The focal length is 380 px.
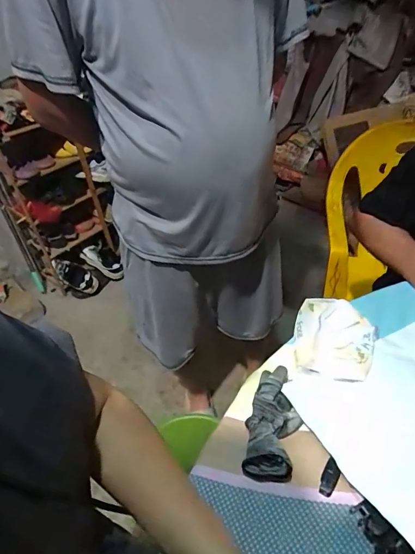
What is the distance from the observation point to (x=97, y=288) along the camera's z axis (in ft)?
6.80

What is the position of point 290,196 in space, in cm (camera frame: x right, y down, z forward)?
(62.2, -60.6, 283.8)

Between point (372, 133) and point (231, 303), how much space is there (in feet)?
2.57

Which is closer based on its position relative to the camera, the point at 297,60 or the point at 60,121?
the point at 60,121

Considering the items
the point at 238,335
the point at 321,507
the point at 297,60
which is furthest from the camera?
the point at 297,60

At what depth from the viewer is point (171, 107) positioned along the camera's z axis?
1.989 ft

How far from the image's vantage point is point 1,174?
1820 mm

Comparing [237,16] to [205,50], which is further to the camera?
[205,50]

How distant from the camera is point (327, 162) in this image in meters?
2.68

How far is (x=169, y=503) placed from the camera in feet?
1.12

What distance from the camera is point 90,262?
210.3cm

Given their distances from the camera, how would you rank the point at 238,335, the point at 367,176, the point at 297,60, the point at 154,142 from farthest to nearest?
the point at 297,60, the point at 367,176, the point at 238,335, the point at 154,142

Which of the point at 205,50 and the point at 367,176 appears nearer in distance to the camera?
the point at 205,50

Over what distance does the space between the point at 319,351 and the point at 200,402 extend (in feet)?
3.00

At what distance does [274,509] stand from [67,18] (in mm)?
736

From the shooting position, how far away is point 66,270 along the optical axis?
1.94 metres

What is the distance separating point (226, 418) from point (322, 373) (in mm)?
152

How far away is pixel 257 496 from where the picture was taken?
450 millimetres

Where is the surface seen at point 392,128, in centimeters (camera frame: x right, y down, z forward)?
(61.3, -49.2, 125.6)

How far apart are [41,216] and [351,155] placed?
1350 millimetres

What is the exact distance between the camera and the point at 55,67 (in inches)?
23.31

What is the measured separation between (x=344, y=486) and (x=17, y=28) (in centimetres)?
78.3

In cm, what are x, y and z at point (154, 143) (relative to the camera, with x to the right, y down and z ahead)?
(-8.8, -22.0, 62.4)
